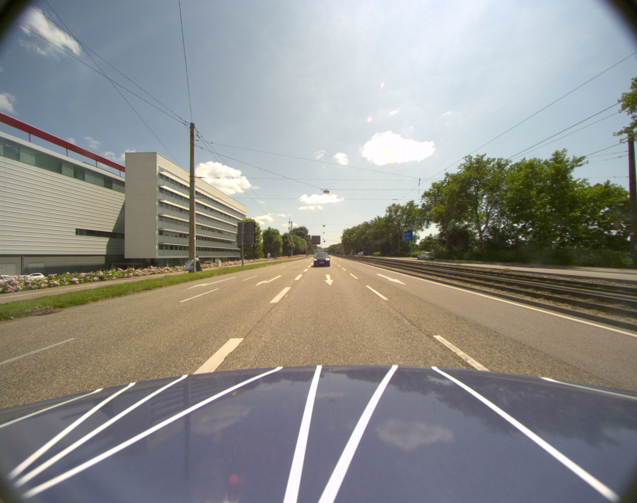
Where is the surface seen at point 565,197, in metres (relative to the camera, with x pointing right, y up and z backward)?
(28.42, 6.49, -25.86)

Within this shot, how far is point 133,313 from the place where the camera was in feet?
22.6

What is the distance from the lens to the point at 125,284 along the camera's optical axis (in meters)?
12.7

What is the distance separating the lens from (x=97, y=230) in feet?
180

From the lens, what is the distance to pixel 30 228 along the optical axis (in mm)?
42572

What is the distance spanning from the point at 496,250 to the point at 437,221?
10581 mm

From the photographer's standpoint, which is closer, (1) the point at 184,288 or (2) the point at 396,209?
(1) the point at 184,288

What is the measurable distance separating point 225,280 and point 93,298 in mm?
6878

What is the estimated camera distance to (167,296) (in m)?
9.39

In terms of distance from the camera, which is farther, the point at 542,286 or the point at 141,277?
the point at 141,277

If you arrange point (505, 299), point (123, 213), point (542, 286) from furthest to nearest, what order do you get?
point (123, 213) > point (542, 286) > point (505, 299)

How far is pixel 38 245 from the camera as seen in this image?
143 ft

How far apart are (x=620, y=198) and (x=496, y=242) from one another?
11542 mm

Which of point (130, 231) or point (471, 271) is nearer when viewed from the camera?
point (471, 271)

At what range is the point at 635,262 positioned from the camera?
58.7 ft

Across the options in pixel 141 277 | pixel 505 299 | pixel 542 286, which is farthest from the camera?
pixel 141 277

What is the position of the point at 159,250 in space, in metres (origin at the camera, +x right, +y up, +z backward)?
(-37.77, 0.80, -52.69)

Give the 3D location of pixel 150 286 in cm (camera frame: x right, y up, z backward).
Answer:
(-839, -163, -1108)

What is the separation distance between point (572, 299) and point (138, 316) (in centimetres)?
1382

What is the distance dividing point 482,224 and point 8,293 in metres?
49.8

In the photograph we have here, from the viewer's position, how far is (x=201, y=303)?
26.2 ft

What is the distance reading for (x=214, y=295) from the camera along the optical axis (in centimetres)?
945

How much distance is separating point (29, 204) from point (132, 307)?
60734mm
